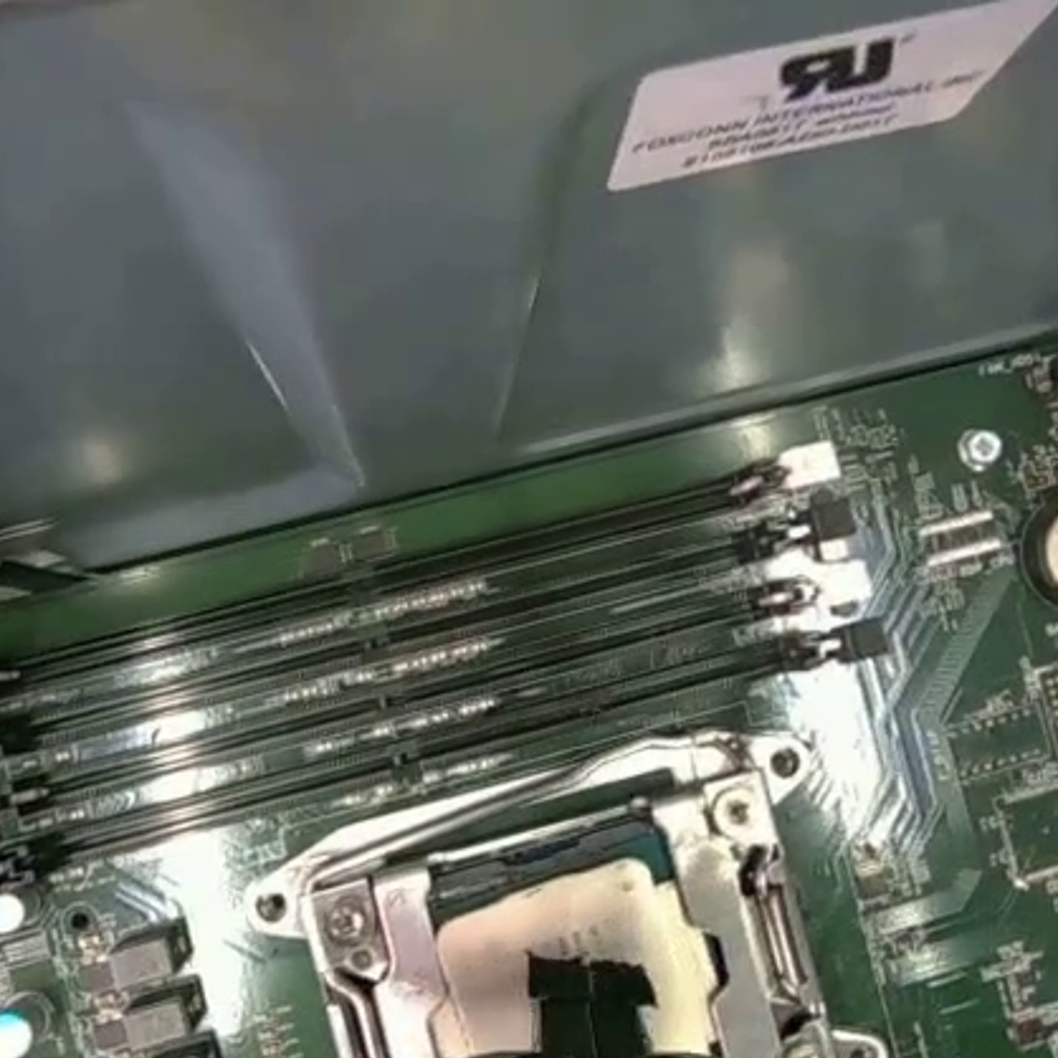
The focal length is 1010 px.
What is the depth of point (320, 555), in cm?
17.9
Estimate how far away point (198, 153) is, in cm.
6.3
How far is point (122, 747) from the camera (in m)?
0.174
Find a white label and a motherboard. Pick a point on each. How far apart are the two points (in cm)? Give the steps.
White label: pixel (808, 94), depth ≈ 7.3 cm
Motherboard: pixel (892, 651), depth ≈ 18.9 cm
Difference across the image ≈ 6.6 cm
Depth difference = 18.9 - 7.3 = 11.6 cm
Distance = √(difference across the image² + depth difference²) = √(6.6² + 11.6²) = 13.3 cm
